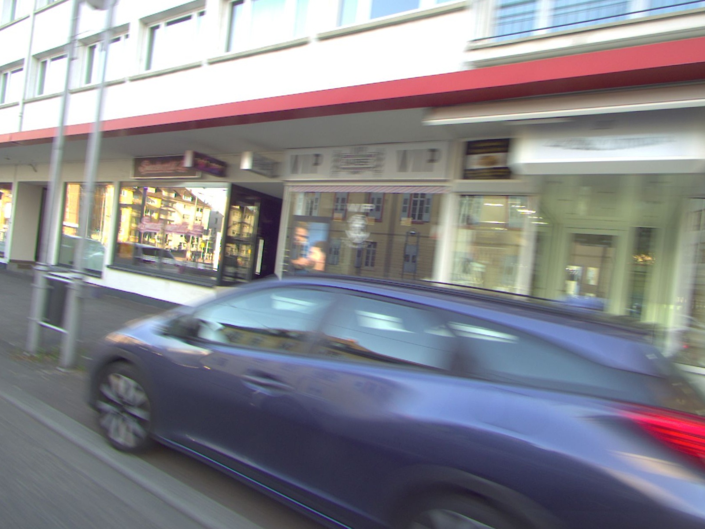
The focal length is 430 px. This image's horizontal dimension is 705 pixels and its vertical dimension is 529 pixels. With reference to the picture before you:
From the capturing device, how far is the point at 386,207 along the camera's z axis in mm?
13529

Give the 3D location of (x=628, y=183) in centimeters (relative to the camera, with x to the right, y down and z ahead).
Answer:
(296, -83, 461)

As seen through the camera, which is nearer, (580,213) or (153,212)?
(580,213)

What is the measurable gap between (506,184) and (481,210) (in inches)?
47.9

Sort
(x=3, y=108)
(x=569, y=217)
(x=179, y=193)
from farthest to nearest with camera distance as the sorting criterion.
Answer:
1. (x=3, y=108)
2. (x=179, y=193)
3. (x=569, y=217)

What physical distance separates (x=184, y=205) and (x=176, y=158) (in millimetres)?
2169

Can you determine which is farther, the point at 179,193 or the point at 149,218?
the point at 179,193

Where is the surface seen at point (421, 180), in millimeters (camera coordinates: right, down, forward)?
(1033, -1207, 6553)

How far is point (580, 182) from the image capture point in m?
4.82

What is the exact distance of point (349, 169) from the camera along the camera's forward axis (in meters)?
7.17

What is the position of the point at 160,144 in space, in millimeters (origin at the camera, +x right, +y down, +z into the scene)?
(-3893, -2338, 9019)

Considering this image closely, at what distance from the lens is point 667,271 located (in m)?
6.65

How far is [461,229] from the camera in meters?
6.40

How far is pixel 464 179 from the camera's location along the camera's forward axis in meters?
6.07

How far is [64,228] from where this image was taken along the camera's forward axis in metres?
12.9

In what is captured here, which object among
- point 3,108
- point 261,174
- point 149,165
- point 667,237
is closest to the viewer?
point 667,237

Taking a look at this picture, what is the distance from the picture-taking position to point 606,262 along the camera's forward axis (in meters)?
9.19

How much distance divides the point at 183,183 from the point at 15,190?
12020 millimetres

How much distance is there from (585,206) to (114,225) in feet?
34.8

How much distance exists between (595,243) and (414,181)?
16.9 ft

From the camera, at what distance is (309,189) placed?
25.6 ft

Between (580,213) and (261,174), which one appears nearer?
(580,213)

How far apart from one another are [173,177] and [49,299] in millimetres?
4711
